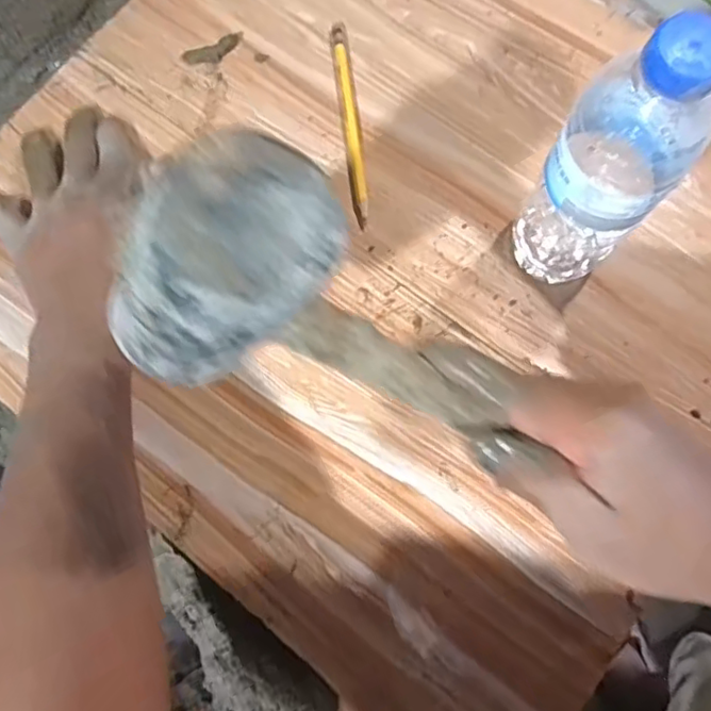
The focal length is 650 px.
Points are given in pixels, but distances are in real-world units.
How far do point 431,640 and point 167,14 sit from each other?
48.5 cm

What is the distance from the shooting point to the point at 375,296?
0.443 m

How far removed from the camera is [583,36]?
0.483 meters

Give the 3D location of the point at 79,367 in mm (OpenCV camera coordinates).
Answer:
(-143, 6, 349)

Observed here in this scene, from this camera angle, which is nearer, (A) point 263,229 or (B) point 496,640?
(A) point 263,229

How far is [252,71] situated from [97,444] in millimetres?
310

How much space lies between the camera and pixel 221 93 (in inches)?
19.03

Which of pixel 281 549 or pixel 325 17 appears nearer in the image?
pixel 281 549

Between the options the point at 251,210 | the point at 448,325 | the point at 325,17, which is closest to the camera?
the point at 251,210

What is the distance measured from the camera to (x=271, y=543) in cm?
41.2

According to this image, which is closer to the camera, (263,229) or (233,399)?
(263,229)

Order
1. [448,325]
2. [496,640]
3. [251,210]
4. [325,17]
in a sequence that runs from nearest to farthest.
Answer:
1. [251,210]
2. [496,640]
3. [448,325]
4. [325,17]

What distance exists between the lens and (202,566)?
412mm

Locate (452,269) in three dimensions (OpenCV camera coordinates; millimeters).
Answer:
(68, -60, 447)

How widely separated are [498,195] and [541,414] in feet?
0.793

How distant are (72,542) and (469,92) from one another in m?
0.393

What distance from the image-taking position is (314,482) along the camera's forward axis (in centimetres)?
41.8

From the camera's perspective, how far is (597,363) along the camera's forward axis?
1.402 feet

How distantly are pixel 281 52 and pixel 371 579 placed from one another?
0.383 m

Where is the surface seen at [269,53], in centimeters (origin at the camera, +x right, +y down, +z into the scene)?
(-6.5, -23.1, 49.0)

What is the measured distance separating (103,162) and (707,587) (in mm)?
429

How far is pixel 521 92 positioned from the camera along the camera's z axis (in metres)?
0.475

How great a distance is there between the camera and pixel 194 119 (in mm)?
479
